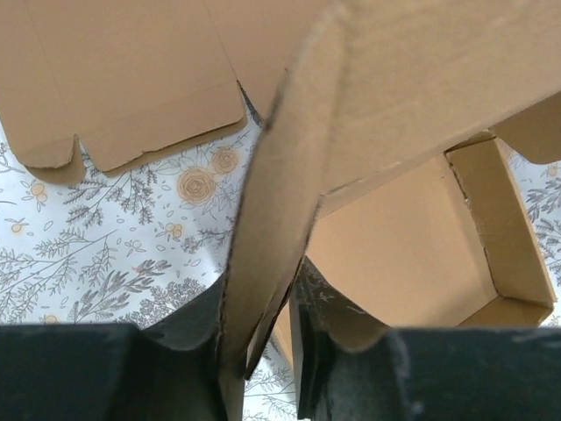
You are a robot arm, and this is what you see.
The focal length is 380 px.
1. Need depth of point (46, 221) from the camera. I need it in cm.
It's roughly 37.1 centimeters from the lens.
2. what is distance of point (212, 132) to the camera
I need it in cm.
Approximately 39.0 centimeters.
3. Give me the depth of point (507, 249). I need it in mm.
It's 399 millimeters away.
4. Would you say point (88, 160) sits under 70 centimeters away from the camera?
yes
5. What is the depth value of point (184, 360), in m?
The camera is 0.043 meters from point (184, 360).
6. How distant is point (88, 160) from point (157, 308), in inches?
Close to 6.6 inches.
